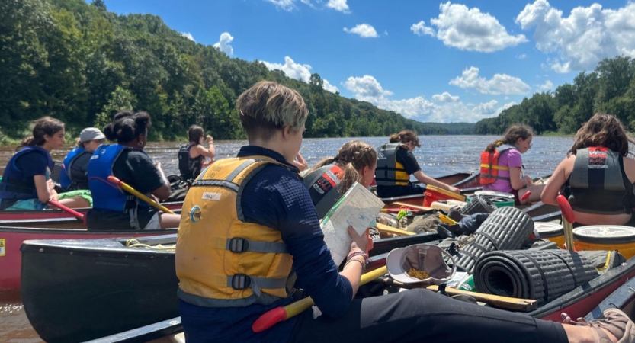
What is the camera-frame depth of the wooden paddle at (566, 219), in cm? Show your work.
Edges: (562, 194), (572, 251)
Real span across the view ~ 34.8 cm
Span in the image = sqrt((572 - 562)**2 + (251 - 194)**2) = 58 px
Focal length ~ 430 px
Distance = focal length * real span / span in the image = 430 * 34.8 / 58 = 258.0 cm
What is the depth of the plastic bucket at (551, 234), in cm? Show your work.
Edges: (534, 223), (564, 238)
Real span across the view ~ 29.1 cm
Span in the image = sqrt((564 - 534)**2 + (238 - 223)**2) = 34 px
Distance = focal length * real span / span in the image = 430 * 29.1 / 34 = 368.0 cm
